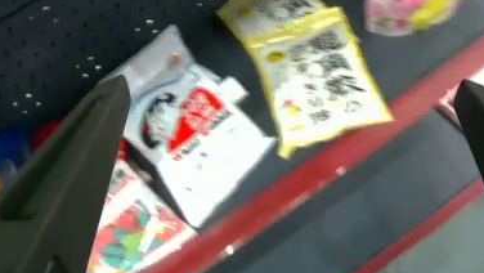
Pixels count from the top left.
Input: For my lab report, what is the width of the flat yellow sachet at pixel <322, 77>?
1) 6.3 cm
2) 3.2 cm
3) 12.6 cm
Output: 3
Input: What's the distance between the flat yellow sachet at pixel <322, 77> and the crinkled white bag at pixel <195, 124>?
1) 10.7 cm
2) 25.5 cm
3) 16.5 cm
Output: 3
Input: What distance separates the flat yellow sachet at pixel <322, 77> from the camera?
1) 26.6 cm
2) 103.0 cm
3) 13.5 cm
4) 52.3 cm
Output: 4
